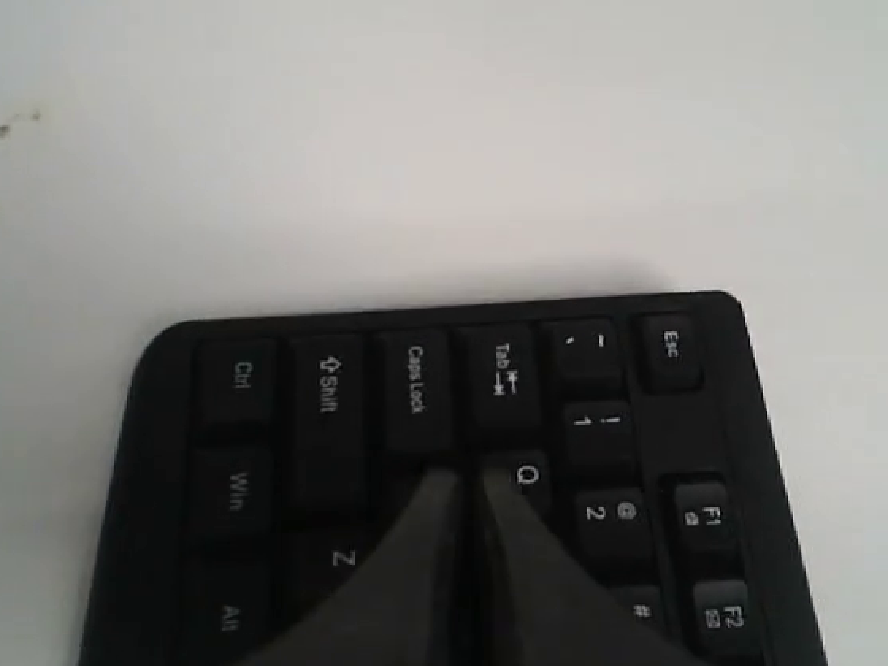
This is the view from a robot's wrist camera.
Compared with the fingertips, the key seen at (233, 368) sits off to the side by 5.0 cm to the left.
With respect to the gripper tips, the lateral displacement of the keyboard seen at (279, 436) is 3.9 cm to the left.
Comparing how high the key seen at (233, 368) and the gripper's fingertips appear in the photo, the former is higher.
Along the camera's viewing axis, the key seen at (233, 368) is 17.1 cm out.
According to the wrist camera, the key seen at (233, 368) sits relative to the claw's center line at 1.0 cm up.
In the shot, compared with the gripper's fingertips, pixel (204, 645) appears lower.
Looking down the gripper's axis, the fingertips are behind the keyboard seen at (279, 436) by 4.9 cm.
